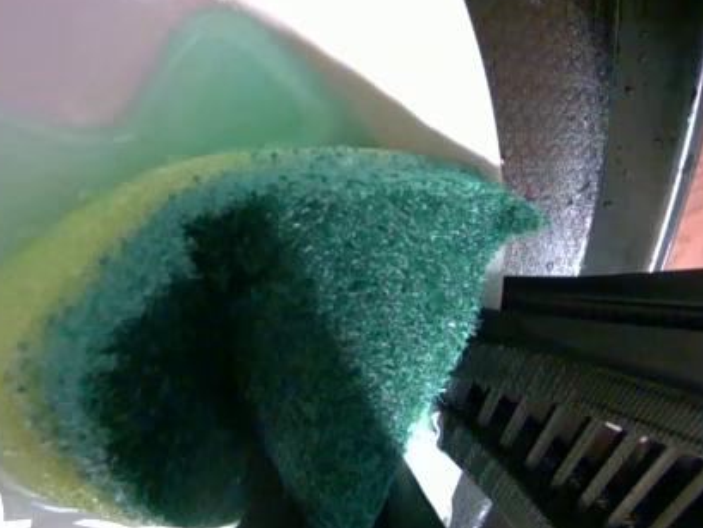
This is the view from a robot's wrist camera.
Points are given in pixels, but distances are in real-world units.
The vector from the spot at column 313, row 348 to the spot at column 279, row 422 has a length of 0.012 metres.
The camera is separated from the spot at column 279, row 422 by 0.076 metres.
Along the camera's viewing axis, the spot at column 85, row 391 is 0.064 metres out.
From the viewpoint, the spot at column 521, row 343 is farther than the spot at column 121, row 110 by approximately 0.025 metres.
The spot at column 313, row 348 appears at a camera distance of 0.074 metres.
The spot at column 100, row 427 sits 0.067 metres from the camera.
